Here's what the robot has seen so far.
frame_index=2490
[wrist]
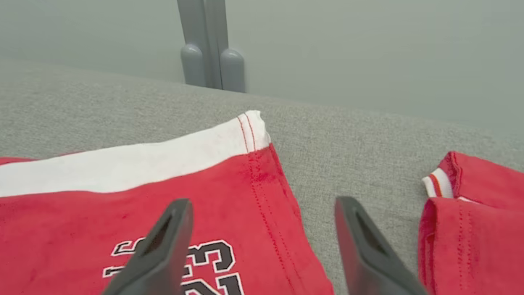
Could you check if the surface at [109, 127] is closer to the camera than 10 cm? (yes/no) No.
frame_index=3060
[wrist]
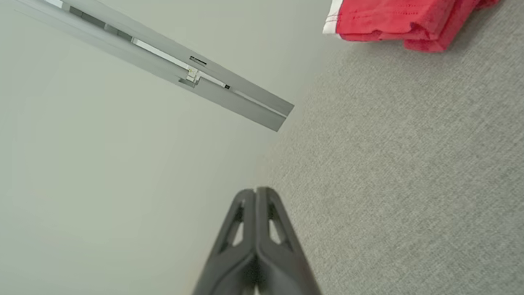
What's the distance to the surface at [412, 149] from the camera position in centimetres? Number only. 24
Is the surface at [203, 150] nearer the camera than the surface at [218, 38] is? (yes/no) No.
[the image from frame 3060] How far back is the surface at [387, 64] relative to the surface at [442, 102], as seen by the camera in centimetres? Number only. 7
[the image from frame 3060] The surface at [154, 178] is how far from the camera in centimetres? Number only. 89
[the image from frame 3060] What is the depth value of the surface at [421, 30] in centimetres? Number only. 23
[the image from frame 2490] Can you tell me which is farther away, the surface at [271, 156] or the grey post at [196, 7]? grey post at [196, 7]
